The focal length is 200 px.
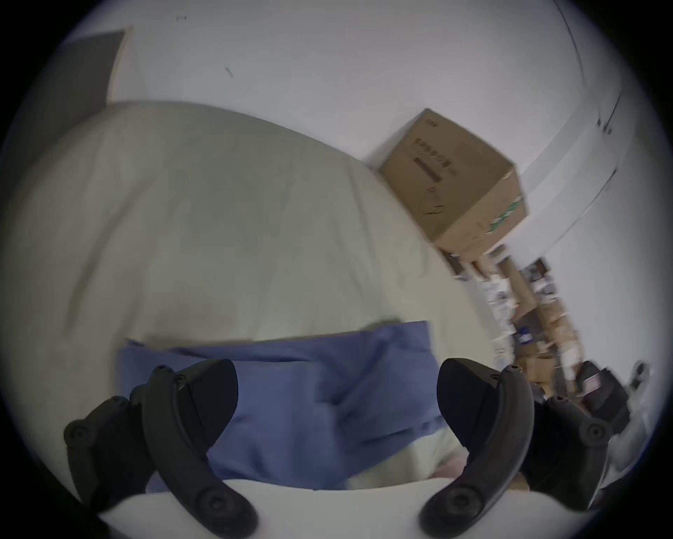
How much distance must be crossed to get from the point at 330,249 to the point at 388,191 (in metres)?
0.67

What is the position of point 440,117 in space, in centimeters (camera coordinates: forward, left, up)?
(72.1, -52.0, 77.2)

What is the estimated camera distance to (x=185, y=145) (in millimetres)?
325

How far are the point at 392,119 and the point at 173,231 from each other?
107.5cm

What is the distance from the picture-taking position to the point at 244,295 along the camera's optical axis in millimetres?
231

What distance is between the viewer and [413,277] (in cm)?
49.7

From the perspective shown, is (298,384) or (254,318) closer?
(298,384)

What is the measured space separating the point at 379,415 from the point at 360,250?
32.0 centimetres

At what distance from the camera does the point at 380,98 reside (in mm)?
707

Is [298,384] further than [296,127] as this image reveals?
No

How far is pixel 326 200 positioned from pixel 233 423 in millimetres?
484

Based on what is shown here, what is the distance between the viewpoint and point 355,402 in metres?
0.21

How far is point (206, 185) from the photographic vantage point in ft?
0.97

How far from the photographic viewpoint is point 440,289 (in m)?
0.56

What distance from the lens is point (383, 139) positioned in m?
0.92

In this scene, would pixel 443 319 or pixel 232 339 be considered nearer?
pixel 232 339

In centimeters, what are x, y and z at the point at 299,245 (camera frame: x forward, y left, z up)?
(33.8, 6.4, 4.3)

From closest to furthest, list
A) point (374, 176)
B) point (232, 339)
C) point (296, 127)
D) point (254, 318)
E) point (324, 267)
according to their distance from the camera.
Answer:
point (232, 339)
point (254, 318)
point (324, 267)
point (296, 127)
point (374, 176)

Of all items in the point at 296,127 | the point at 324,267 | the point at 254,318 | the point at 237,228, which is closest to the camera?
the point at 254,318

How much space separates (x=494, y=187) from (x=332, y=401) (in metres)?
0.83

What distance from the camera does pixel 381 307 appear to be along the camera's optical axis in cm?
35.5

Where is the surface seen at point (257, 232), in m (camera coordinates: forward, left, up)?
(0.302, 0.127, 0.061)

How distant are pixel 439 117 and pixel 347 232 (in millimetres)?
890
